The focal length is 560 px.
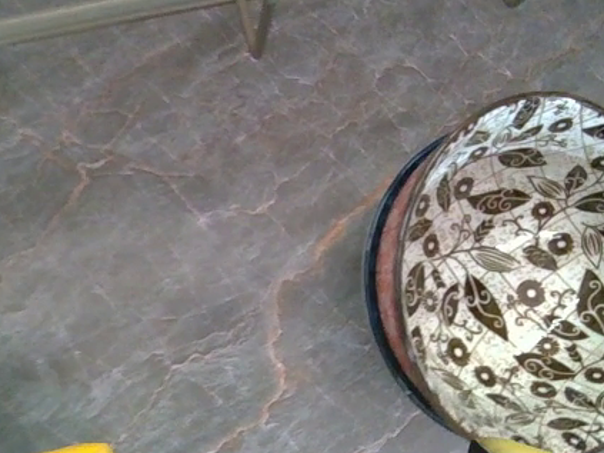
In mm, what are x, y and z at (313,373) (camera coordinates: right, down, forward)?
(5, 62, 234)

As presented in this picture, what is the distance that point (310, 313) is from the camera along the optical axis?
0.780ft

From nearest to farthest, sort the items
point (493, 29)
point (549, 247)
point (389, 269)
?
point (389, 269)
point (549, 247)
point (493, 29)

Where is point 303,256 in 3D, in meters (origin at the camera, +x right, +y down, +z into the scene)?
(0.000, 0.013, 0.241)

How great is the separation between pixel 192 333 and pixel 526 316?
13.5 centimetres

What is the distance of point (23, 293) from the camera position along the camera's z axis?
0.723 ft

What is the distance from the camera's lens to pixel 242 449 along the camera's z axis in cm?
22.4

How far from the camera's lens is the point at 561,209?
0.22 metres

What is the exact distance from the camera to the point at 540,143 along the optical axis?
0.668 feet

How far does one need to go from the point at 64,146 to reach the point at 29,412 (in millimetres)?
109

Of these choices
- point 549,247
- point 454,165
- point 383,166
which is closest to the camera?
point 454,165

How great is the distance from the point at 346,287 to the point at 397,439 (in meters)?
0.07

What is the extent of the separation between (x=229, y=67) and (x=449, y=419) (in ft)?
0.56

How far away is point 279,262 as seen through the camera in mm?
239

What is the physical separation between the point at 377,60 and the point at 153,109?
10.3cm

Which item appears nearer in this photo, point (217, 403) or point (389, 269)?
point (389, 269)

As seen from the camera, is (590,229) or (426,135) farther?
(426,135)

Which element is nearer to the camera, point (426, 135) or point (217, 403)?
point (217, 403)

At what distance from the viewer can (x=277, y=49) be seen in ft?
0.84

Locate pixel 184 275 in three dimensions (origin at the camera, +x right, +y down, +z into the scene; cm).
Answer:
(-4.9, 2.0, 23.2)

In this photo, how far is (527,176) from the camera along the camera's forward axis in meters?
0.22

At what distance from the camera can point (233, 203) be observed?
0.788ft

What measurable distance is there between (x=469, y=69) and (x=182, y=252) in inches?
6.18
